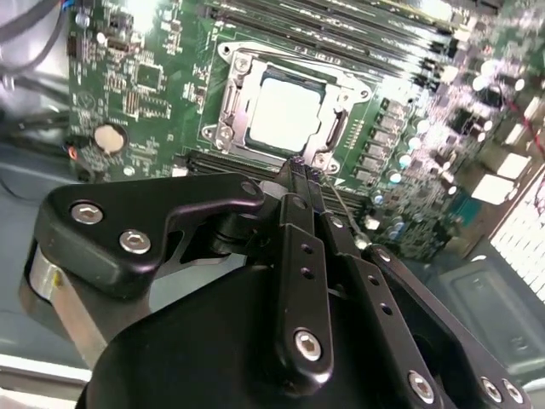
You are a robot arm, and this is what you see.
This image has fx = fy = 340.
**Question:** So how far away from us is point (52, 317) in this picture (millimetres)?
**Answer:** 78mm

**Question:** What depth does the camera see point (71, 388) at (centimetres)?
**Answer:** 13.9cm

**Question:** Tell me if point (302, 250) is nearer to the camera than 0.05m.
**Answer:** No

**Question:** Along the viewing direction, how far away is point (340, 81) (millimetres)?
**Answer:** 218mm

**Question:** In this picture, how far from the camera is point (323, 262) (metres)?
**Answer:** 0.090m

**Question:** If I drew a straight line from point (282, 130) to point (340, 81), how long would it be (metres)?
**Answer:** 0.049m

